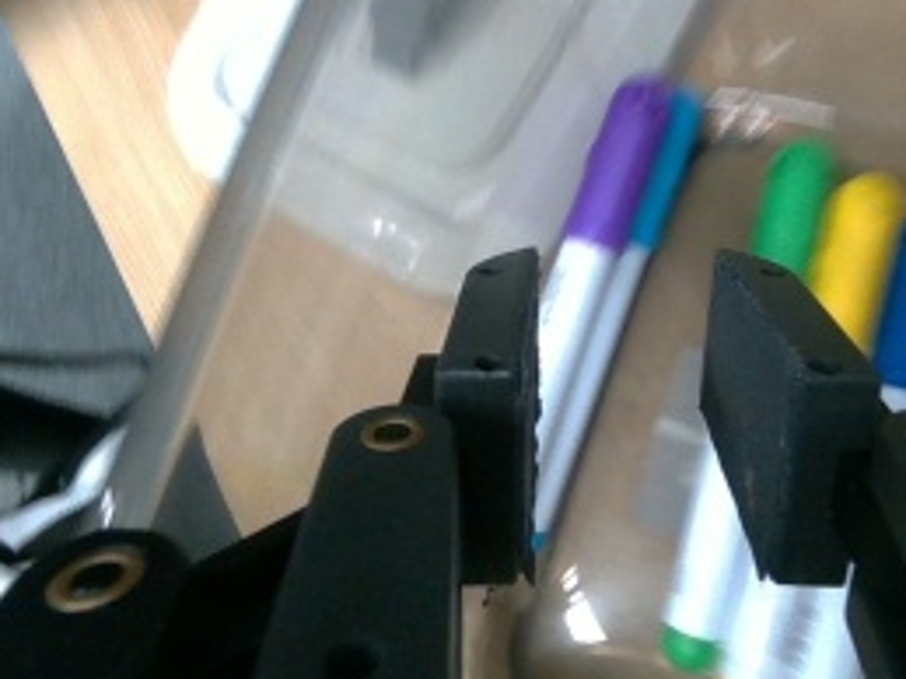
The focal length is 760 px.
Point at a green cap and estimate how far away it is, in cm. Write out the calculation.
Position in the image: (799, 173)
Edge pixels: (764, 196), (818, 210)
Apparent size = sqrt((818 - 764)^2 + (210 - 196)^2) = 56 px
True size: about 1.4 cm
Distance = focal length * true size / apparent size = 760 * 1.4 / 56 = 19.0 cm
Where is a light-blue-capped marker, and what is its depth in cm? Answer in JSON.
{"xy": [687, 106], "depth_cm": 21.3}
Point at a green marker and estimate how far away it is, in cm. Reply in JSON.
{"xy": [715, 568], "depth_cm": 18.2}
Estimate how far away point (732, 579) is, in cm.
18.2
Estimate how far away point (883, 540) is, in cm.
6.7
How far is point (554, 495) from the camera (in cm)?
20.4
